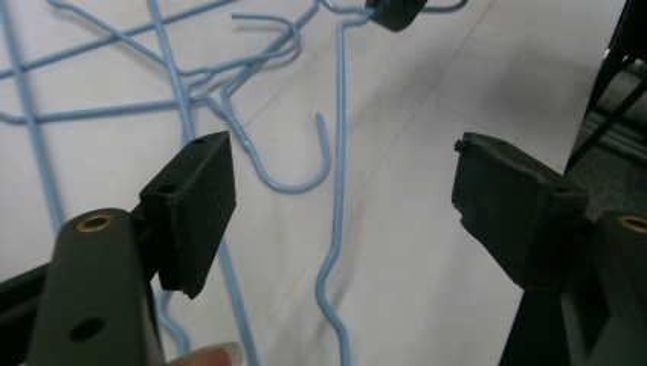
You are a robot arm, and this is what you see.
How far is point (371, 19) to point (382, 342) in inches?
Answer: 7
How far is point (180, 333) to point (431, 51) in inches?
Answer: 11
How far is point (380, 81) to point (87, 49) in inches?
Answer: 9
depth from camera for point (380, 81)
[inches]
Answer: 10
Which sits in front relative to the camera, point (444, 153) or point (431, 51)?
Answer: point (444, 153)
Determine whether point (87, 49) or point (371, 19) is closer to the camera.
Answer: point (371, 19)
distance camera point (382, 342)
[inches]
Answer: 7
